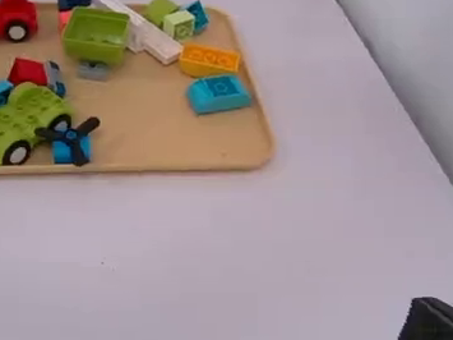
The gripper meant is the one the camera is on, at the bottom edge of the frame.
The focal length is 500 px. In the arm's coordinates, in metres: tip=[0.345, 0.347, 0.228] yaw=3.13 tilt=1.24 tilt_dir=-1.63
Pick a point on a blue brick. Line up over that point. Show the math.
Blue brick: at (218, 93)
Where the gripper would land: below the picture
Error right in the picture ≈ 0.082 m
Error up in the picture ≈ 0.360 m
Picture right, in the arm's axes = (cos(yaw), sin(yaw)) = (cos(3.13), sin(3.13)) = (-1.000, 0.012)
Picture up, in the arm's axes = (-sin(yaw), cos(yaw)) = (-0.012, -1.000)
Move = error right × picture right + error up × picture up = 0.082 × (-1.000, 0.012) + 0.360 × (-0.012, -1.000) = (-0.086, -0.359) m
Goal = tip + move = (0.345, 0.347) + (-0.086, -0.359) = (0.259, -0.012) m
Length of the move = √((-0.086)² + (-0.359)²) = 0.369 m
Already lined up (within 0.02 m)? 0.369 ≥ 0.02, so no
